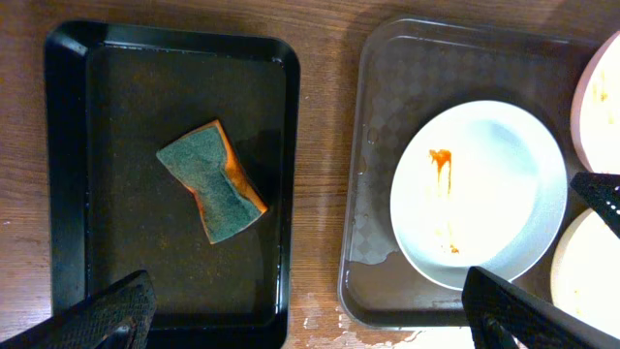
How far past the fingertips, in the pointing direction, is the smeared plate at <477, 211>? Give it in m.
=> Roughly 0.208 m ahead of the tips.
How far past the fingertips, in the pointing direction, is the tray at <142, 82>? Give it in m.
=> Roughly 0.210 m ahead of the tips.
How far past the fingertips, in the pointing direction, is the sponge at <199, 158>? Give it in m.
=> Roughly 0.167 m ahead of the tips.
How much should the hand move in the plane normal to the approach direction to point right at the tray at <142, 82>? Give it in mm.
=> In gripper coordinates, pointing the fingers straight at the tray at <142, 82> calls for a shift of 147 mm to the left and 24 mm up.
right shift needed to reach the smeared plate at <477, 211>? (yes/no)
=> Yes
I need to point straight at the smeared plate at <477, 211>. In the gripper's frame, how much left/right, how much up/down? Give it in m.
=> It's 0.175 m to the right and 0.107 m down.
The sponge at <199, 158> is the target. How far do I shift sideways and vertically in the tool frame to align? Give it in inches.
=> The alignment correction needed for the sponge at <199, 158> in the gripper's own frame is 3.6 in to the left and 1.1 in down.
